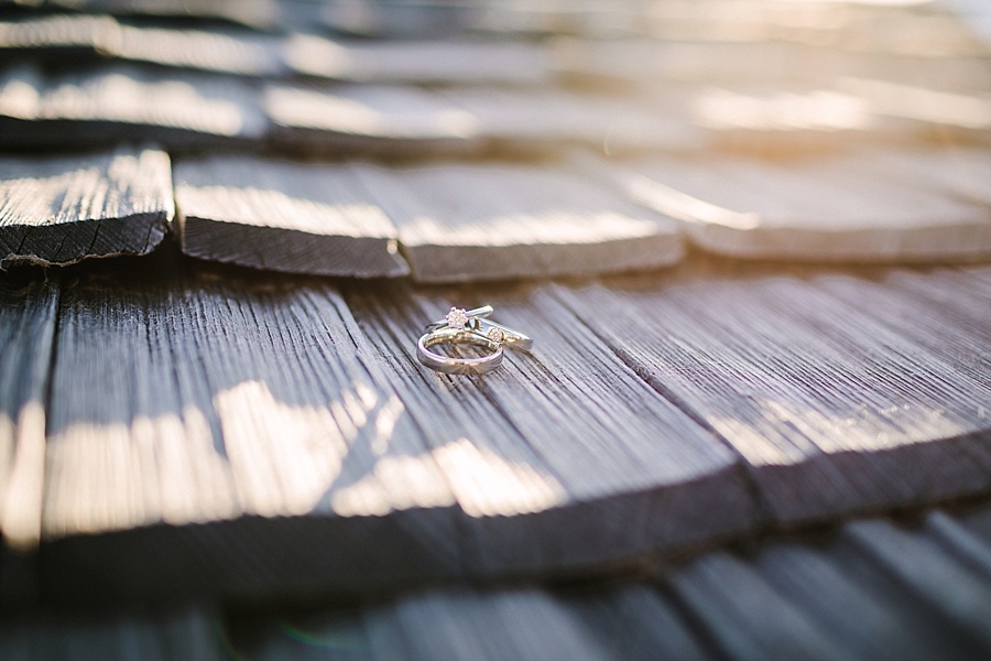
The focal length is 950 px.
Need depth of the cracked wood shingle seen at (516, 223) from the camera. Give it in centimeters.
29.4

